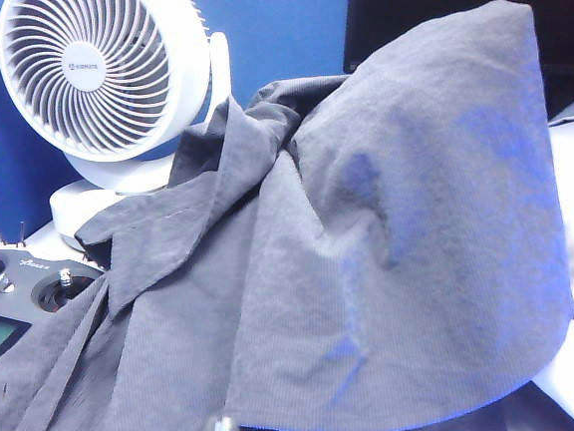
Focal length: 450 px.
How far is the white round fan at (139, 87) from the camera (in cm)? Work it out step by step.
Physical span ≈ 22.1 cm
Edges: (32, 126), (228, 56)
Span in pixels = √((228 − 32)² + (126 − 56)²) = 208 px
Distance from the camera = focal length × physical span ÷ span in pixels = 450 × 22.1 ÷ 208 = 47.8 cm
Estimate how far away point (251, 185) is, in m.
0.280
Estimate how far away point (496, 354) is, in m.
0.211
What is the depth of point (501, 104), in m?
0.231
